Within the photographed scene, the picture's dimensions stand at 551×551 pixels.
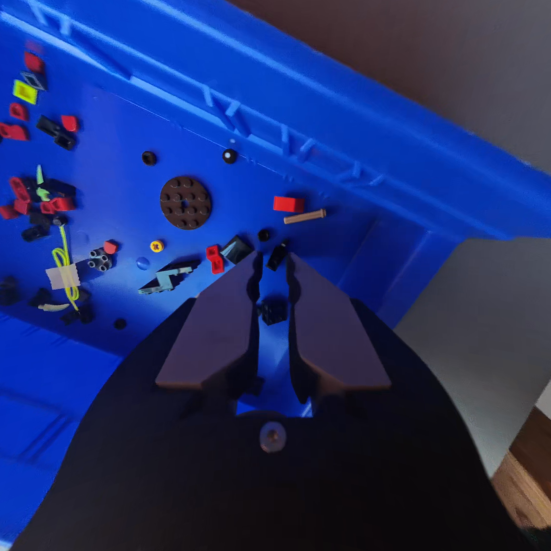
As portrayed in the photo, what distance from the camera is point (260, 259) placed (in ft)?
0.408

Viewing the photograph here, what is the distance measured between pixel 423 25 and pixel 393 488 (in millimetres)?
183

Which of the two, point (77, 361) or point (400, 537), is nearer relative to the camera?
point (400, 537)

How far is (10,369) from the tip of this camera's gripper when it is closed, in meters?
0.196

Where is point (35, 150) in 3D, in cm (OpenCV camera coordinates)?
(-14.7, -7.7, 14.2)

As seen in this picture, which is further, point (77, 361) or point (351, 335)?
point (77, 361)

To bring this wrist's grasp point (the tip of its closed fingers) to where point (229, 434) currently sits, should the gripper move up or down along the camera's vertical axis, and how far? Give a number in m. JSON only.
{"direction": "down", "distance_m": 0.049}

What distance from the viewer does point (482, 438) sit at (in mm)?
203

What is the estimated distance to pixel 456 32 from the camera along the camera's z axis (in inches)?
4.45

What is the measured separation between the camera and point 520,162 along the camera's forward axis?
1.70 inches

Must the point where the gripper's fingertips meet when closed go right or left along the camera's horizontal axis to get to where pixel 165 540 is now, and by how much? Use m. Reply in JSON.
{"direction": "left", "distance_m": 0.018}

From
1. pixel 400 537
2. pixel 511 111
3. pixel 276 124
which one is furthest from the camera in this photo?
pixel 511 111

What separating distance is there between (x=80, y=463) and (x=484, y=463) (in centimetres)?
31.2

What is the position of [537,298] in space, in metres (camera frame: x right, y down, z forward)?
(0.177, 0.016, 0.156)

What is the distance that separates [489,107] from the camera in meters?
0.122

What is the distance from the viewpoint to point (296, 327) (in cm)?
8.2

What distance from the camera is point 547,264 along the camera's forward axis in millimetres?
148

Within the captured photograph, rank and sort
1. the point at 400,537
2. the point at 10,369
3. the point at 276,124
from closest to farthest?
1. the point at 400,537
2. the point at 276,124
3. the point at 10,369

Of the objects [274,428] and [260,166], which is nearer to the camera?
[274,428]

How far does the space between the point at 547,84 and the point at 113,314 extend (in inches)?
11.78

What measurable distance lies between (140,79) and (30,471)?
19.9 centimetres

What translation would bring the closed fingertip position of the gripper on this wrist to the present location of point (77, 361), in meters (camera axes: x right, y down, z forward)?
(-0.151, 0.081, 0.025)

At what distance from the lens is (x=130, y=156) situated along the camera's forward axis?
140 millimetres

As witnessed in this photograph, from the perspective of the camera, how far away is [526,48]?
4.45 inches

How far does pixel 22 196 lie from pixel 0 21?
0.100 m

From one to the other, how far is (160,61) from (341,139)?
0.051 m

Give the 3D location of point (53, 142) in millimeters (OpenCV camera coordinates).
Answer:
(-134, -80, 139)
